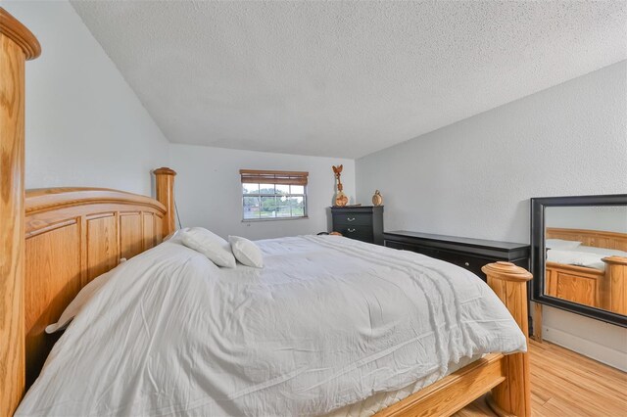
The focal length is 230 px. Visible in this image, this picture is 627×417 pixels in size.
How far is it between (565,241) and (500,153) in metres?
0.97

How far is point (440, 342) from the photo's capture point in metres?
1.01

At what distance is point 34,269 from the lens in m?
0.64

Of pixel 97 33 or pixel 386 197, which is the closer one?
pixel 97 33

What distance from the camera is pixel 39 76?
2.62 ft

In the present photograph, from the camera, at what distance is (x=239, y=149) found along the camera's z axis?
351 centimetres

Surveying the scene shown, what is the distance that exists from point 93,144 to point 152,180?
1218mm

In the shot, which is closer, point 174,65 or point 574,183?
point 174,65

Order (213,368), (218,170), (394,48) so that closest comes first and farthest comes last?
(213,368)
(394,48)
(218,170)

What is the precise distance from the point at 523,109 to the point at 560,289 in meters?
1.66

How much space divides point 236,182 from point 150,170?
4.58 ft

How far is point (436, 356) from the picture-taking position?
1001 millimetres

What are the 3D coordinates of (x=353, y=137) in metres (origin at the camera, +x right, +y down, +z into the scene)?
(0.56, -1.00, 3.18)

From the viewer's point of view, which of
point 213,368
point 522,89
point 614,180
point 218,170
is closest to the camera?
point 213,368

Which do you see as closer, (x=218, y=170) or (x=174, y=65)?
(x=174, y=65)

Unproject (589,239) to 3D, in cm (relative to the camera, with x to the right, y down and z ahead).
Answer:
(223, 25, 183)

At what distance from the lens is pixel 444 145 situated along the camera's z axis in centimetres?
287

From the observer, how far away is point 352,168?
14.8 feet

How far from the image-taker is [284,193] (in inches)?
156

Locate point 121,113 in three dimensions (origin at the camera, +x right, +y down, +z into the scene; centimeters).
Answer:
(-130, -65, 154)

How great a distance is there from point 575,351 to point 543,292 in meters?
0.47

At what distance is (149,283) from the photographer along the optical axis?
30.7 inches

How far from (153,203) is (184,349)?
145 centimetres
